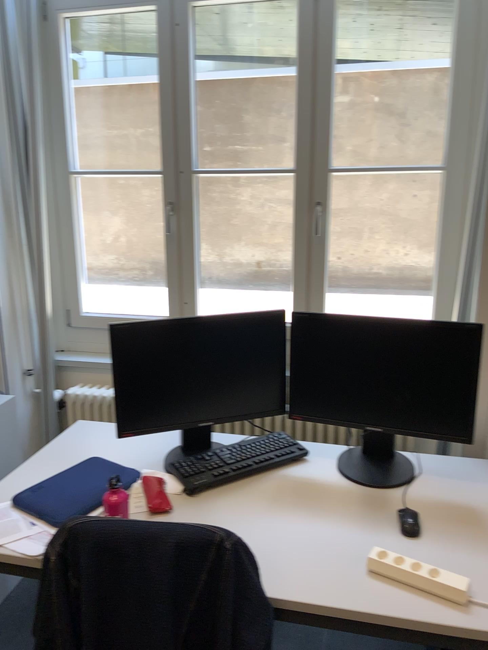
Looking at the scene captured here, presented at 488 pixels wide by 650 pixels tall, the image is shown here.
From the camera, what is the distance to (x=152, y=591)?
40.7 inches

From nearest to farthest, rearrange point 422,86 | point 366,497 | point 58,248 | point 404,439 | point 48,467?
point 366,497 → point 48,467 → point 404,439 → point 58,248 → point 422,86

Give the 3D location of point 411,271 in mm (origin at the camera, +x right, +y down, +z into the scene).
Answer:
(1317, -361, 4215)

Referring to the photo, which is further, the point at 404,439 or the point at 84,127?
the point at 84,127

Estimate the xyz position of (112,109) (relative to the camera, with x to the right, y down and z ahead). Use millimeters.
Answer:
(-1084, -1727, 4465)

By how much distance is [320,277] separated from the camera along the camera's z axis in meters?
2.52

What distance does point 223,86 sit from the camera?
4234 millimetres

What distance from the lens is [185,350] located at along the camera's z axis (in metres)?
1.68

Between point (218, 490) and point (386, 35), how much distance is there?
3.59m

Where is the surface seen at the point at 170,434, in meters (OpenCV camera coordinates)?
(-0.28, 0.45, 2.09)

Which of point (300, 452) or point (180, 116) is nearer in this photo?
point (300, 452)

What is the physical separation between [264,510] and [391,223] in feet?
10.3

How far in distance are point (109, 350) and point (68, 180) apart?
1323 millimetres

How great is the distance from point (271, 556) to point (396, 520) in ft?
1.25

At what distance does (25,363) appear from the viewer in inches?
99.1

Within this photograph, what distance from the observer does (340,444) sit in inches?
90.0

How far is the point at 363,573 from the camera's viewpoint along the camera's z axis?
1286 mm

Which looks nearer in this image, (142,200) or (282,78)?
(282,78)

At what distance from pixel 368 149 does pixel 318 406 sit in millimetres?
2881

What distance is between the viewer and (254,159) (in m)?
4.26

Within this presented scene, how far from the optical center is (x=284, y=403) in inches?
70.2

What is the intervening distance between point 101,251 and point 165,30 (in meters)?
2.66

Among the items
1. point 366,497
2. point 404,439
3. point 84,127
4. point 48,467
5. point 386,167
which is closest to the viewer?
point 366,497
